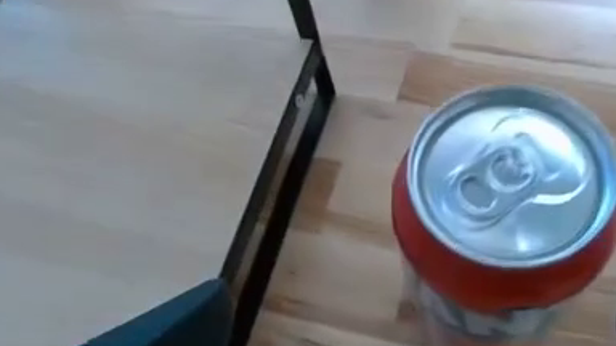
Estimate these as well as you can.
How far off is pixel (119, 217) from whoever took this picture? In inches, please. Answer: About 9.7 in.
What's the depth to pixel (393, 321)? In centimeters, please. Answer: 23.9 cm.
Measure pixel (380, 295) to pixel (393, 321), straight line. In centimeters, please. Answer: My estimate is 1.4 cm.
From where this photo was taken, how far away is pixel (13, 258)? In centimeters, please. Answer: Roughly 25.3 cm from the viewpoint.
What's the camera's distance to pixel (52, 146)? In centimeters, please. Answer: Approximately 27.8 cm.
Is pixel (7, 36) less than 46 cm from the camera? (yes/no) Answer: Yes
